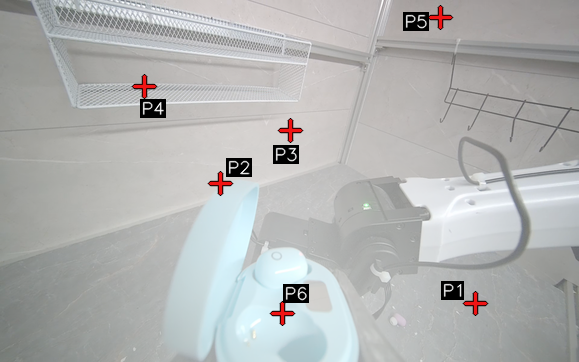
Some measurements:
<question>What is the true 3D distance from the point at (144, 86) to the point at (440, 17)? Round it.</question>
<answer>84 centimeters</answer>
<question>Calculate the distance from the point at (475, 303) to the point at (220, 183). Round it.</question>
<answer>69 centimeters</answer>
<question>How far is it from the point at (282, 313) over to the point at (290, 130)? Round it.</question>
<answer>68 centimeters</answer>
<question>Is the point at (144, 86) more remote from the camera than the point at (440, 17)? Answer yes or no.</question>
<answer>no</answer>
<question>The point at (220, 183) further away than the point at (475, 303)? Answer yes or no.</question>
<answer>yes</answer>
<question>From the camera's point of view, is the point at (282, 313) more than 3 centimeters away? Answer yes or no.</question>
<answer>yes</answer>
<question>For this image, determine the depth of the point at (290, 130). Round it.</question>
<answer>72 centimeters</answer>
